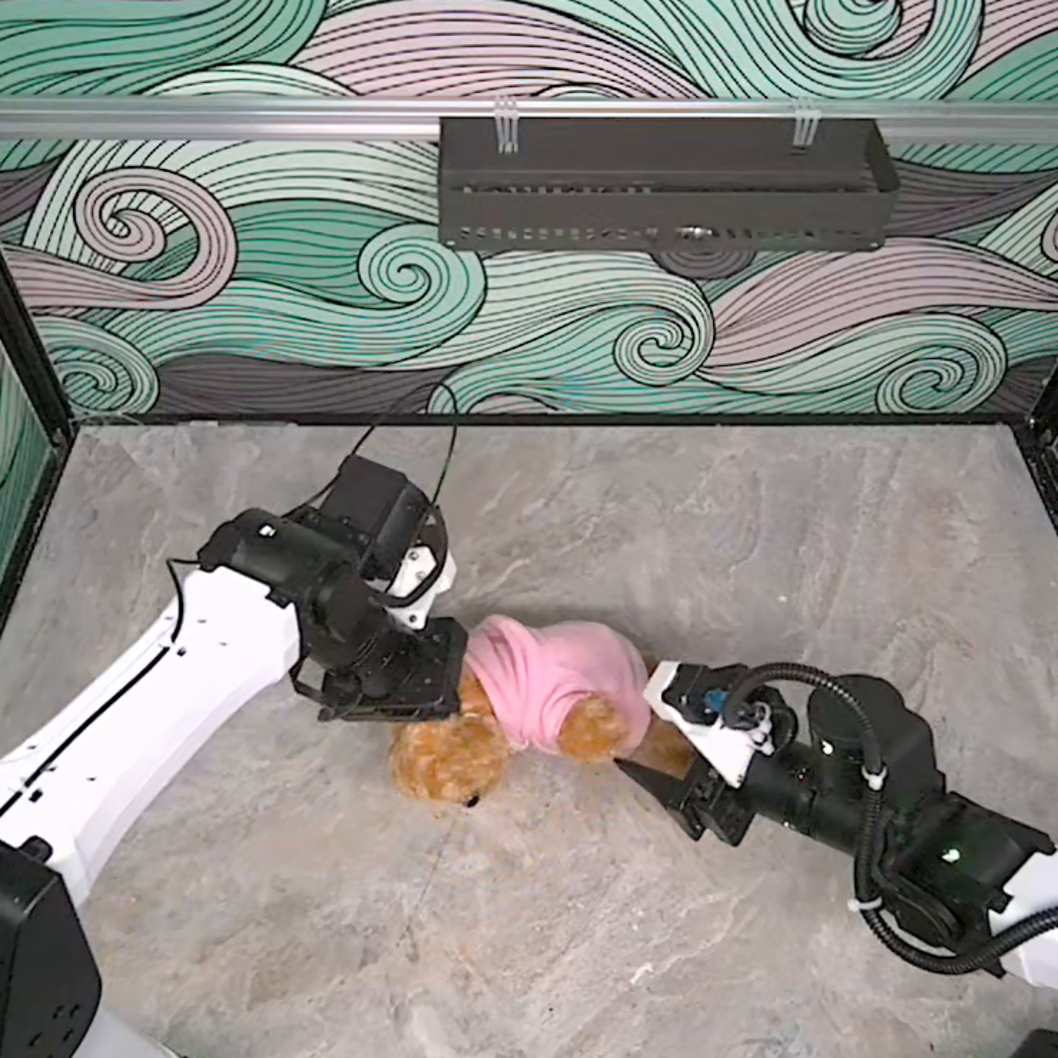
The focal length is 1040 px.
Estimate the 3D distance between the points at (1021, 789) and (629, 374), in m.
0.603
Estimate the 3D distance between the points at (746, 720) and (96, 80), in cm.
80.5
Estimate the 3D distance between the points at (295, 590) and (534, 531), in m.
0.595
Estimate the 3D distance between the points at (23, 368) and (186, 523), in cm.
26.7
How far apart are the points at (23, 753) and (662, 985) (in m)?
0.570
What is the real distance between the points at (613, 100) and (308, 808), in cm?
70.7
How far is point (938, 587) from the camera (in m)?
1.081
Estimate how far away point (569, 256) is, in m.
1.089
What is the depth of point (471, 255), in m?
1.113
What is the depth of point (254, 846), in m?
0.903
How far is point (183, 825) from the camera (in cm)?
91.8
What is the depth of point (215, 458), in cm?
120.6
